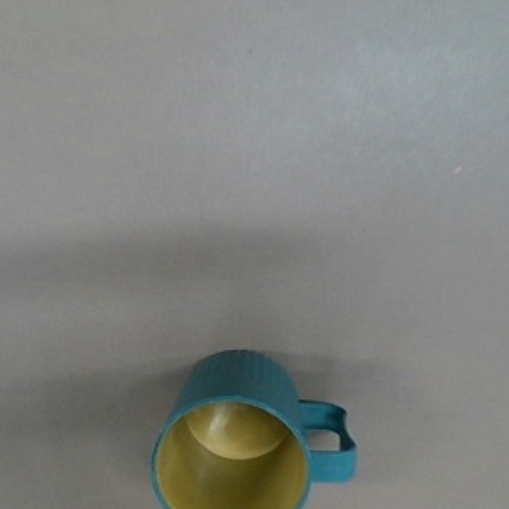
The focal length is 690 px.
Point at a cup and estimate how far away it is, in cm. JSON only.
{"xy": [237, 467], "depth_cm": 43.4}
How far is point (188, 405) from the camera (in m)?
0.350
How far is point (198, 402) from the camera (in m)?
0.348
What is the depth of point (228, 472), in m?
0.426
